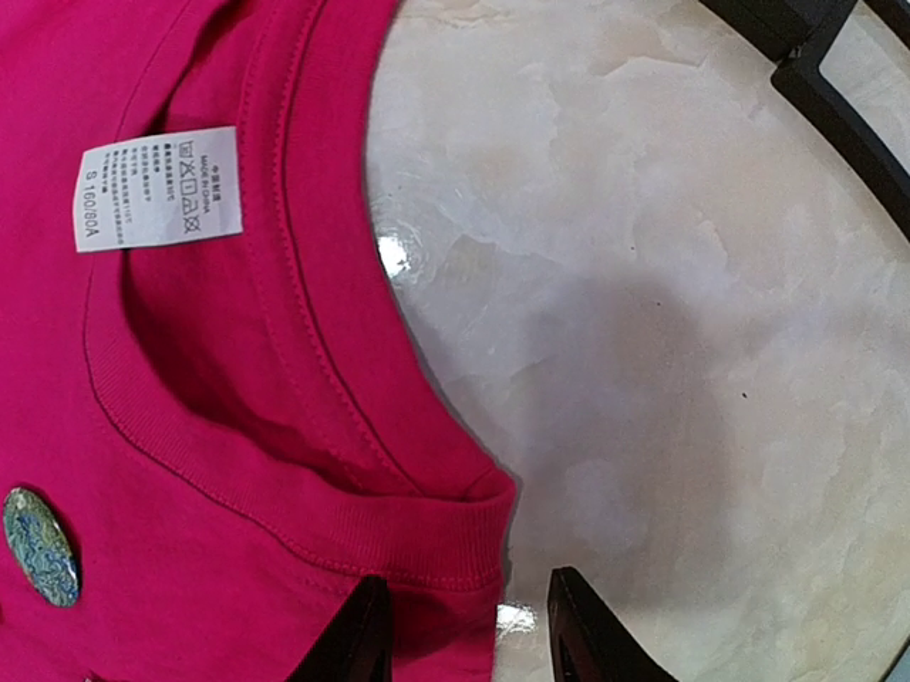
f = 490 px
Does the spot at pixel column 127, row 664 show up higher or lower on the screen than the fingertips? Lower
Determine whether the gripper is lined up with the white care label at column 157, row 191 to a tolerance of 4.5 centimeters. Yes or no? No
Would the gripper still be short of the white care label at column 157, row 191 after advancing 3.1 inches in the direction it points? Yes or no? No
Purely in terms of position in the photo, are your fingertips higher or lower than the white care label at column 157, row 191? Lower
